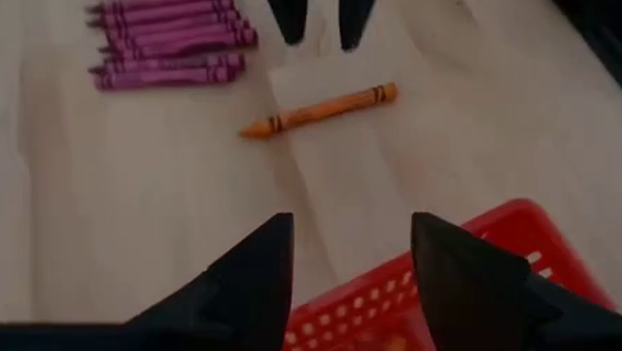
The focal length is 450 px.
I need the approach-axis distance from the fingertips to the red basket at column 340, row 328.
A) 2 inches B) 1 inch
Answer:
A
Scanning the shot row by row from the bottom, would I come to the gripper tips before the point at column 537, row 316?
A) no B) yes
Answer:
A
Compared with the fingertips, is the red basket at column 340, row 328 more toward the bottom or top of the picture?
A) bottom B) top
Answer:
A
